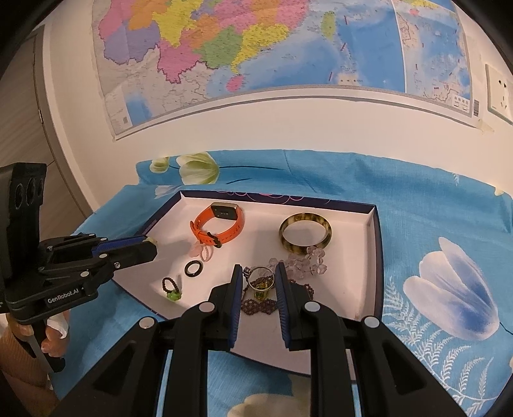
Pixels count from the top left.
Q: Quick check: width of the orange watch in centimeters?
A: The real-world width of the orange watch is close to 6.7 cm.
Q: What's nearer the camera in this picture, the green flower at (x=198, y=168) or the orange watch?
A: Between the green flower at (x=198, y=168) and the orange watch, the one closer to the camera is the orange watch.
